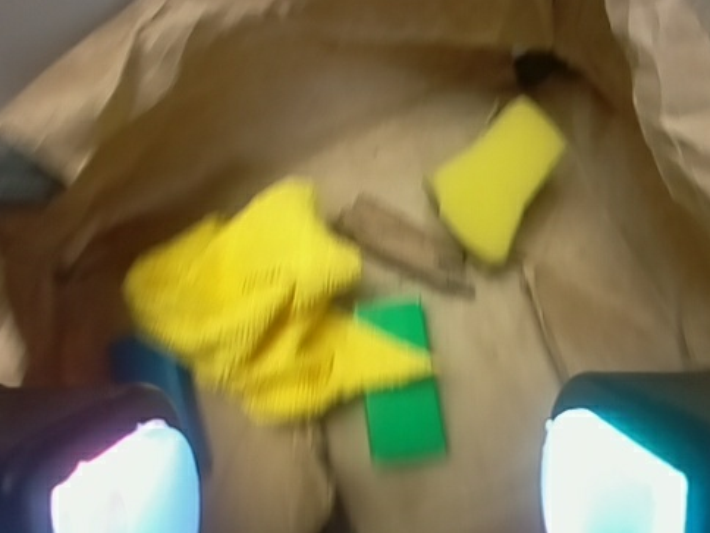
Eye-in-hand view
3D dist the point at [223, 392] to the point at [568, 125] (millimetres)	193
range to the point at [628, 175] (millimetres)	209
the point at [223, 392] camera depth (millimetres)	203
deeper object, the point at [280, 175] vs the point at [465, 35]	point at [280, 175]
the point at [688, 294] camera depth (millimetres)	193
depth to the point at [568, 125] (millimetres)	217
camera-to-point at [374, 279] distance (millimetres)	217
